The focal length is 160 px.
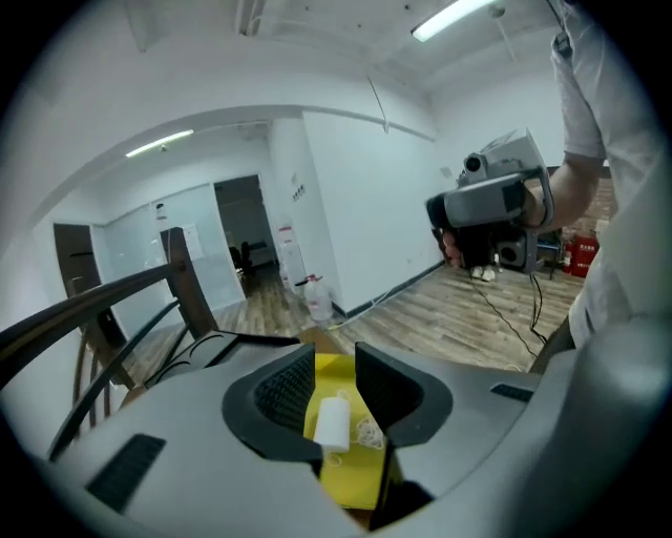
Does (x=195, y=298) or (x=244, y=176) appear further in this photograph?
(x=244, y=176)

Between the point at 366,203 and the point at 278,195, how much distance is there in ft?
7.557

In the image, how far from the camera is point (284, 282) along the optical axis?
344.0cm

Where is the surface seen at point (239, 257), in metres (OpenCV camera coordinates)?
(-2.640, -0.287, 3.894)

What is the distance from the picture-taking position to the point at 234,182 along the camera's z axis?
10.296 ft

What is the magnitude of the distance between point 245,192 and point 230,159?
2.905ft

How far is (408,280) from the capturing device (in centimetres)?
238.9

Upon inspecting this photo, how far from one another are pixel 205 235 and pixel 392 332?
3.712 meters

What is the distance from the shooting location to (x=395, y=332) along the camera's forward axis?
58.75 inches

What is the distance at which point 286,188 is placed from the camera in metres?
2.544

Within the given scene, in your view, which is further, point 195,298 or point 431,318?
point 431,318

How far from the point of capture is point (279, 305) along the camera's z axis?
2.647m

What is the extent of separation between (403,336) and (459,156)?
3.351 m

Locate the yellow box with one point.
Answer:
(355, 478)

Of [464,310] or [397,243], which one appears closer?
[464,310]

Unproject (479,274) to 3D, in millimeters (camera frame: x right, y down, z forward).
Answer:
(2129, 94, 1923)

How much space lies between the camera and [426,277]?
2.409 meters

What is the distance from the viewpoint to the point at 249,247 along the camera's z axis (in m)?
3.951
